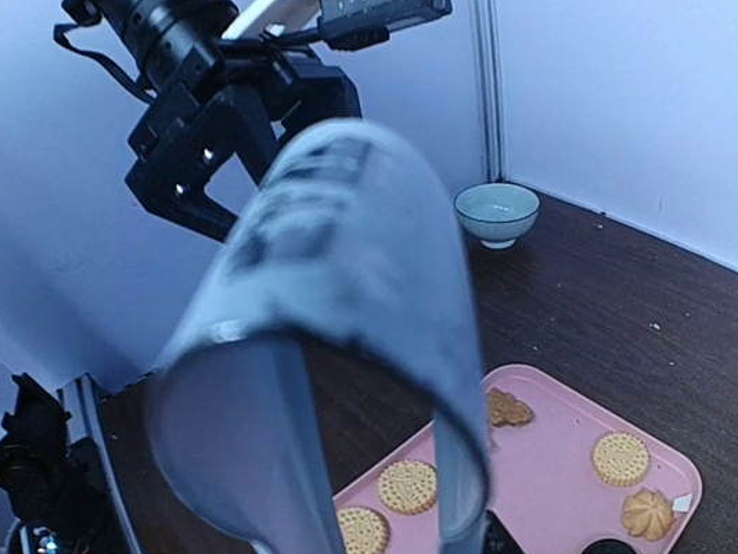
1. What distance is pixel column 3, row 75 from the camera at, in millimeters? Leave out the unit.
347
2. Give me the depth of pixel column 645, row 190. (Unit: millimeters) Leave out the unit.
582
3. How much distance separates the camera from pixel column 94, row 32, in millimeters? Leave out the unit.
381
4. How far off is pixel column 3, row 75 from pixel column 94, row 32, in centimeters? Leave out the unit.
11
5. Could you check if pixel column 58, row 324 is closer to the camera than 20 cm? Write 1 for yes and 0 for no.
0
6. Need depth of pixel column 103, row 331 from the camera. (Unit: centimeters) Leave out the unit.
52
